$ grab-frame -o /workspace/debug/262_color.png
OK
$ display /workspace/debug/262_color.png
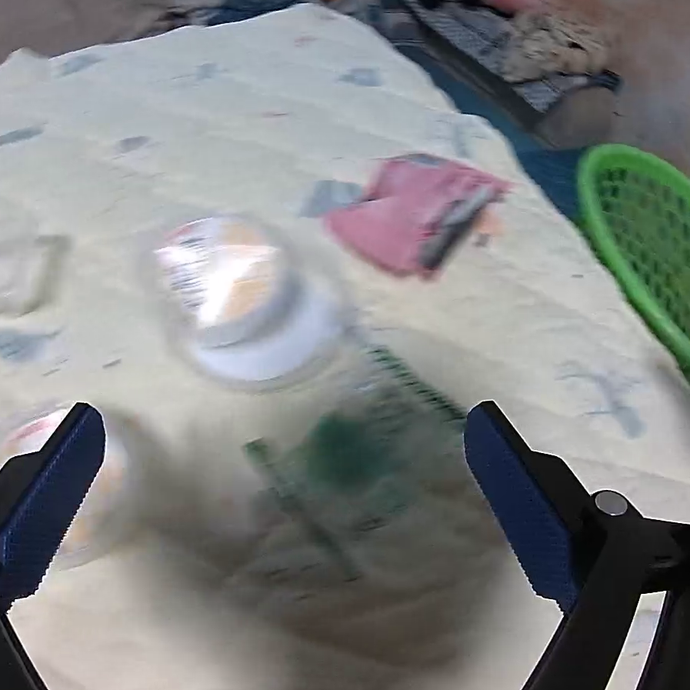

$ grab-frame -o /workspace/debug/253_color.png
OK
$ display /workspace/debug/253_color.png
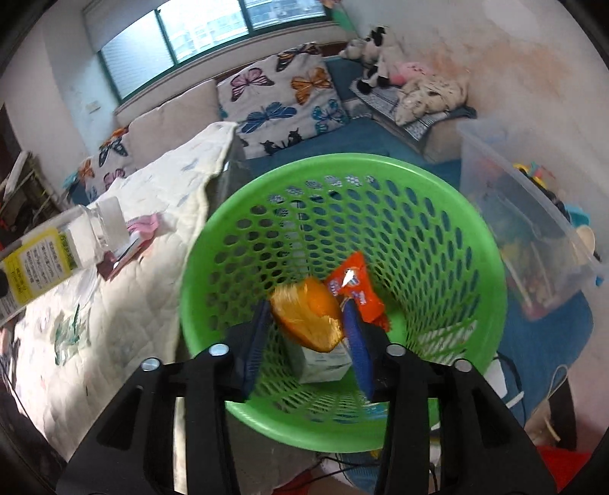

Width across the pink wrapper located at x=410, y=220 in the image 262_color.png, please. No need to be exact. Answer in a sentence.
My estimate is 64 mm.
